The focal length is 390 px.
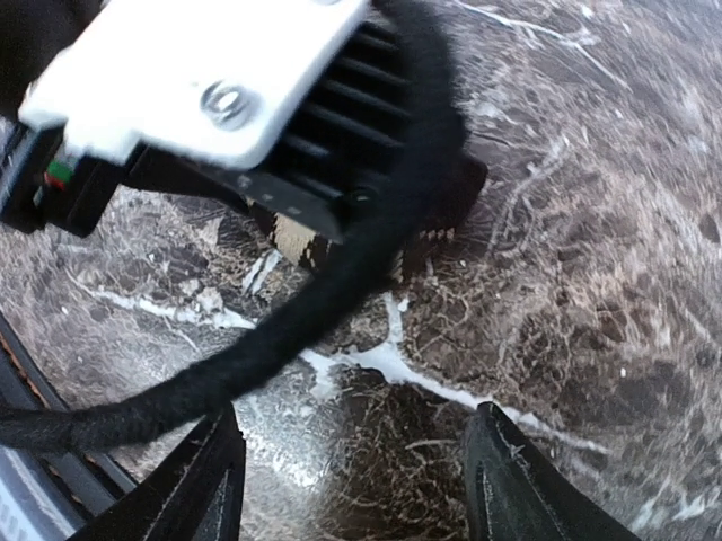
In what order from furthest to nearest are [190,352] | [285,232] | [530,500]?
[190,352] → [285,232] → [530,500]

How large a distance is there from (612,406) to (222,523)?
0.146 meters

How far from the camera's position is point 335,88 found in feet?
0.156

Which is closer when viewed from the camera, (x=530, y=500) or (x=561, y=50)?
(x=530, y=500)

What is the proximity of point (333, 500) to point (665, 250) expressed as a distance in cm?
18.4

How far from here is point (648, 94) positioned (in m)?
0.165

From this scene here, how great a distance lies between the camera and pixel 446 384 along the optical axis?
141 mm

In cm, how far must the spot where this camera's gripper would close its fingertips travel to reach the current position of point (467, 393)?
7.5

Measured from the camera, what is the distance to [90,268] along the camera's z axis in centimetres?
18.8

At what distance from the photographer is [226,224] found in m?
0.179

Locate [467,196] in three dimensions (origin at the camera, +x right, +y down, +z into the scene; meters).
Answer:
(0.044, -0.028, 0.140)

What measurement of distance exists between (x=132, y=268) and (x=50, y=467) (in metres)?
0.129

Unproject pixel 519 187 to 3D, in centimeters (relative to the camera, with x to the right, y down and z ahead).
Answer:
(7.7, -3.8, 16.1)

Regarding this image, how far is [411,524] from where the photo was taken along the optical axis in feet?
0.414

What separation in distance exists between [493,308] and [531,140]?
8.7 cm

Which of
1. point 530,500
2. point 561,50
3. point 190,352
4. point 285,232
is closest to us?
point 530,500

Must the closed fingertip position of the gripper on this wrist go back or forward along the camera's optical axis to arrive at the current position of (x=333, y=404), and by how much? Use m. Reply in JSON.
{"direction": "forward", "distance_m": 0.066}

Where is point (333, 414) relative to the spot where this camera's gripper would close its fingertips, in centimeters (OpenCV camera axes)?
(-0.8, 2.6, 6.4)

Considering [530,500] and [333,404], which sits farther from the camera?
[333,404]

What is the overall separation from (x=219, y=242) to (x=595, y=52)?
246 millimetres

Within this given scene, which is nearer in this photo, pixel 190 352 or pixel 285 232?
pixel 285 232

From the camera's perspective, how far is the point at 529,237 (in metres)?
0.153

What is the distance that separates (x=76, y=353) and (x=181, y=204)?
10.3cm

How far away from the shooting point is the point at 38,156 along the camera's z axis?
65mm

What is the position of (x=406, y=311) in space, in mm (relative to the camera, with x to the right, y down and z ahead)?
(23, 16, 153)

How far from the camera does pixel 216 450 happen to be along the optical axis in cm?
6.4

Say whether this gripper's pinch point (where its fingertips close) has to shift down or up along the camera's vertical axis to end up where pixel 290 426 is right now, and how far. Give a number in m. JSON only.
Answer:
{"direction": "down", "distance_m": 0.032}
